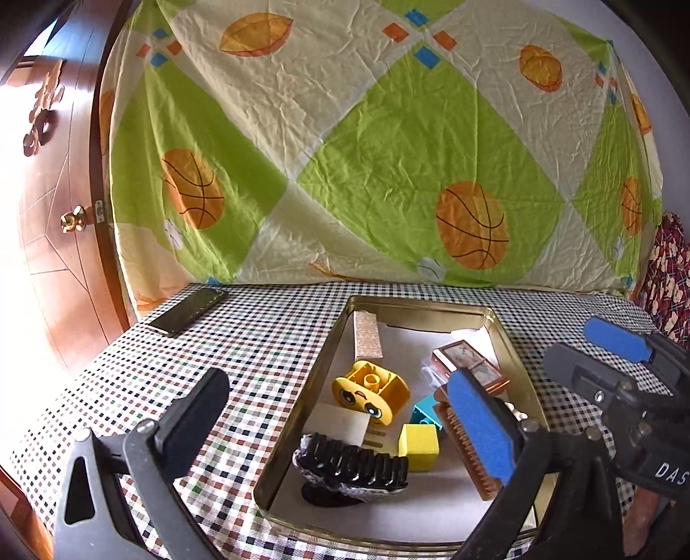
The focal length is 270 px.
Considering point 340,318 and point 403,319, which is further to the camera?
point 403,319

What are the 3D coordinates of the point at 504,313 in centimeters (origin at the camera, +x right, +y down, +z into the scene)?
(29.0, 3.3, 39.2)

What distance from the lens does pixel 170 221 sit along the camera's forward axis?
439 mm

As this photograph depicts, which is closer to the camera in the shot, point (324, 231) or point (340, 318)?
point (340, 318)

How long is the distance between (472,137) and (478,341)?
0.33 metres

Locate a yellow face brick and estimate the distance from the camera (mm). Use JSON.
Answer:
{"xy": [371, 394], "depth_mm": 197}

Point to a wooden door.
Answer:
(55, 241)

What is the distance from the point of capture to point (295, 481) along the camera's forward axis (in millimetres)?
154

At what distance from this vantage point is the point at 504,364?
24.1 cm

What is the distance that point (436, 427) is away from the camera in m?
0.17

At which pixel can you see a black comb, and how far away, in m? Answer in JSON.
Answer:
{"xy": [354, 468], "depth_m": 0.126}

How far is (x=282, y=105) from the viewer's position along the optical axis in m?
0.34

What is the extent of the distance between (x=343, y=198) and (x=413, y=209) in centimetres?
11.9

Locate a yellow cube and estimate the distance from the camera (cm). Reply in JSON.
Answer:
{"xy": [418, 446], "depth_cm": 15.4}

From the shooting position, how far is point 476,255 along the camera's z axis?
0.43m

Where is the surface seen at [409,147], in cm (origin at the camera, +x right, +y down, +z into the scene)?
(11.6, -23.6, 36.6)

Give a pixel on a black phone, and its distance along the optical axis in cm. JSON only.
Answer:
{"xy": [187, 311], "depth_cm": 39.8}

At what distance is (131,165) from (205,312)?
1.205 feet

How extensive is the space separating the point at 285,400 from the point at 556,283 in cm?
59.6

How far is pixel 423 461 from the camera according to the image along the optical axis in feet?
0.50

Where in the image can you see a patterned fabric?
(669,276)

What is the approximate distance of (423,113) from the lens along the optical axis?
0.34 m

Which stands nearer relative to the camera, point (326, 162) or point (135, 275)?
point (326, 162)
